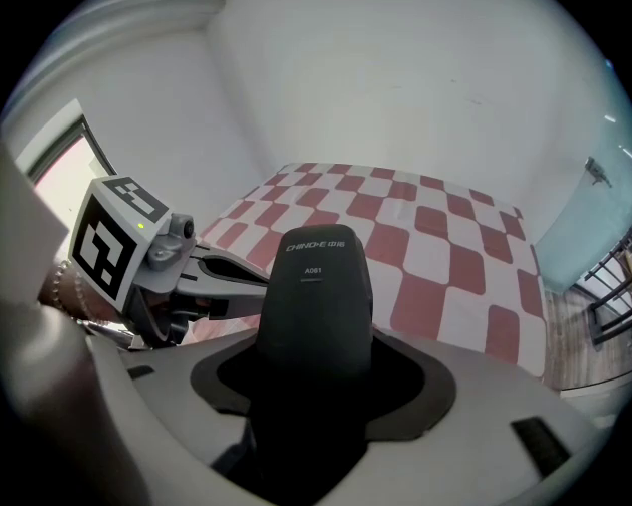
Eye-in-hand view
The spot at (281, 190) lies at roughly 43.7 centimeters from the camera.
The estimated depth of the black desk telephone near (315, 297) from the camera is 8.9 centimeters.
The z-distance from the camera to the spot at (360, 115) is 62.8 centimeters.
